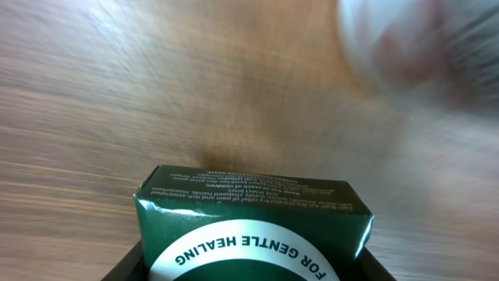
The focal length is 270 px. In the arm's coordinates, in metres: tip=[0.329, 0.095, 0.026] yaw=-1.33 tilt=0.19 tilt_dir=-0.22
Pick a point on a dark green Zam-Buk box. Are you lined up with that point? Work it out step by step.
Dark green Zam-Buk box: pixel (254, 237)
Going straight down, the gripper lands at: (246, 247)
Gap right in the image ≈ 0.001 m
Gap up in the image ≈ 0.020 m
Image right, in the arm's axes = (cos(yaw), sin(yaw)) = (cos(-1.33), sin(-1.33)) = (0.238, -0.971)
Image up, in the arm's axes = (-sin(yaw), cos(yaw)) = (0.971, 0.238)
Move = gap right * image right + gap up * image up = 0.001 * (0.238, -0.971) + 0.020 * (0.971, 0.238) = (0.020, 0.004) m
New position = tip + move = (0.329, 0.095) + (0.020, 0.004) = (0.349, 0.099) m
Length of the move = sqrt(0.020^2 + 0.004^2) = 0.02040 m
Lined up (within 0.02 m)? 0.02040 >= 0.02, so no
